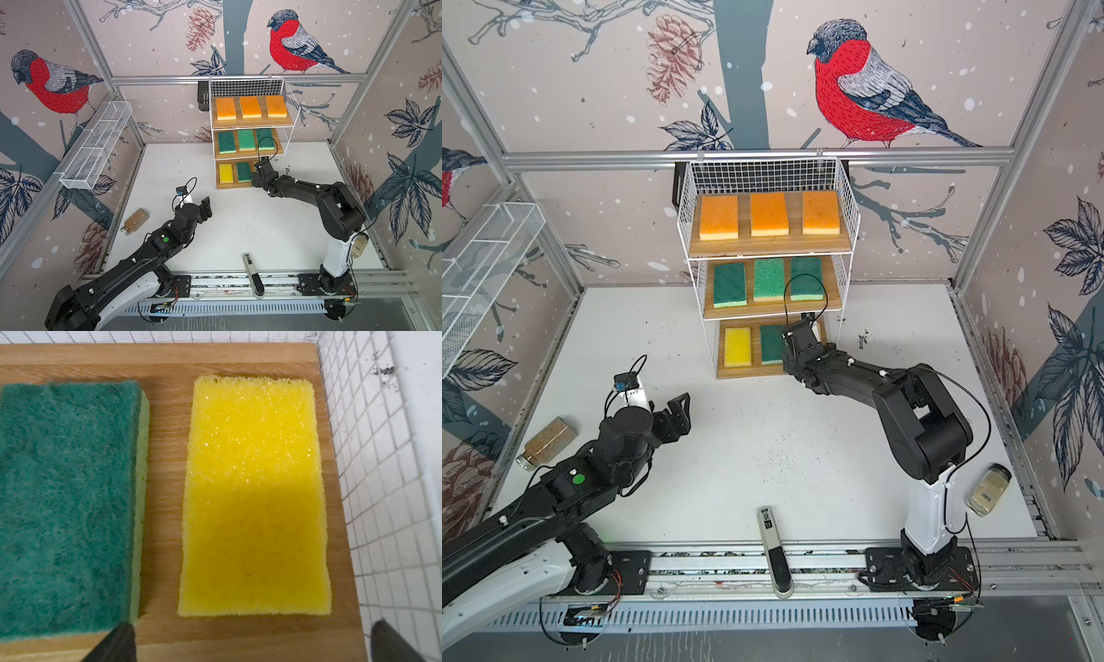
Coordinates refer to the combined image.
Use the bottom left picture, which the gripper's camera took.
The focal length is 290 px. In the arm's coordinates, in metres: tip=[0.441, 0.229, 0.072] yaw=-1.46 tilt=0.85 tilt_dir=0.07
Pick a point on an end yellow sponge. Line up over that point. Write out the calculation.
End yellow sponge: at (254, 495)
Going straight down, the gripper lands at: (246, 622)
Offset right in the picture: about 0.003 m
Offset up in the picture: about 0.054 m
Picture right, in the arm's axes = (cos(yaw), sin(yaw)) = (cos(-1.46), sin(-1.46)) = (0.111, -0.994)
Picture up, in the arm's axes = (-sin(yaw), cos(yaw)) = (0.994, 0.111)
Move = offset right * picture right + offset up * picture up = 0.003 * (0.111, -0.994) + 0.054 * (0.994, 0.111) = (0.054, 0.003) m
Goal = tip + move = (0.441, 0.229) + (0.054, 0.003) = (0.495, 0.232) m
Distance to move = sqrt(0.054^2 + 0.003^2) = 0.054 m
Already lined up (within 0.02 m)? 0.054 >= 0.02, so no
